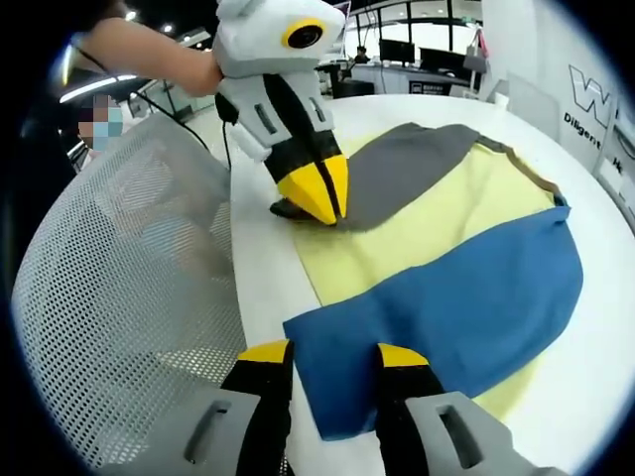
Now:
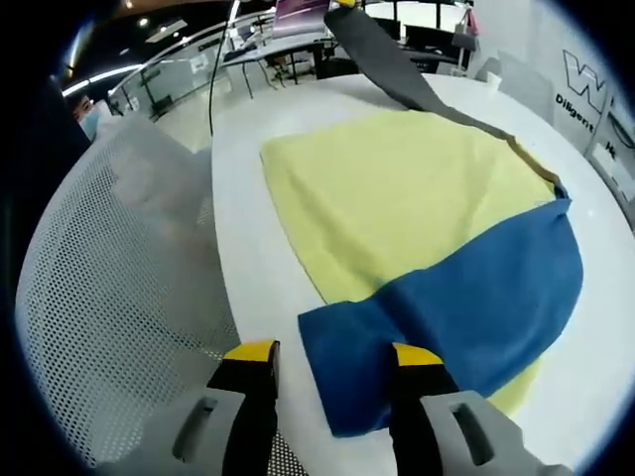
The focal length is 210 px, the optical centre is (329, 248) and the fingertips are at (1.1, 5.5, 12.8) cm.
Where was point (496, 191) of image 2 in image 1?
[493, 199]
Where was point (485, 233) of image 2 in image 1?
[480, 235]
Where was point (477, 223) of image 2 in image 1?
[473, 227]
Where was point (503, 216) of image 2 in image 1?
[499, 221]
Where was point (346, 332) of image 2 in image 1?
[335, 333]
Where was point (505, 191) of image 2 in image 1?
[502, 199]
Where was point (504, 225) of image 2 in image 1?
[499, 229]
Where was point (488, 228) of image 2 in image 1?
[483, 231]
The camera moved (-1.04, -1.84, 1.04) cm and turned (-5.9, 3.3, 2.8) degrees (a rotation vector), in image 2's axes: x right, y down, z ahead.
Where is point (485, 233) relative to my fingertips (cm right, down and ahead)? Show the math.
In image 1: (480, 235)
Lens distortion: large, but it has little effect on this depth
With the camera's turn undone = (480, 235) rotated by (5.9, -3.3, -2.8) degrees = (463, 207)
Parallax in y = 207 − 233 = -26 px
Pixels from centre = 207 − 248 = -41 px
Depth = (focal length × move down − pixels from centre × move ahead) / parallax = (210 × (-1.84) − (-41) × 1.04) / (-26) = (-386.4 − (-42.64)) / (-26) = -343.76 / (-26) = 13.2 cm
Right of the camera ≈ 12.3 cm
Down from the camera ≈ -1.2 cm
From the fingertips = (right, down, depth) − fingertips = (12.3, -1.2, 13.2) − (1.1, 5.5, 12.8) = (11.2, -6.7, 0.4) cm
Would the fingertips close on that exact spot? no
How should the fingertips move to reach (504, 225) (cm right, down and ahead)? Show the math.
In image 1: (499, 229)
Lens distortion: large, but it has little effect on this depth
With the camera's turn undone = (499, 229) rotated by (5.9, -3.3, -2.8) degrees = (481, 200)
Parallax in y = 200 − 225 = -25 px
Pixels from centre = 200 − 248 = -48 px
Depth = (focal length × move down − pixels from centre × move ahead) / parallax = (210 × (-1.84) − (-48) × 1.04) / (-25) = (-386.4 − (-49.92)) / (-25) = -336.48 / (-25) = 13.5 cm
Right of the camera ≈ 15.2 cm
Down from the camera ≈ -2.0 cm
From the fingertips = (right, down, depth) − fingertips = (15.2, -2.0, 13.5) − (1.1, 5.5, 12.8) = (14.1, -7.5, 0.7) cm
Would the fingertips close on that exact spot? no
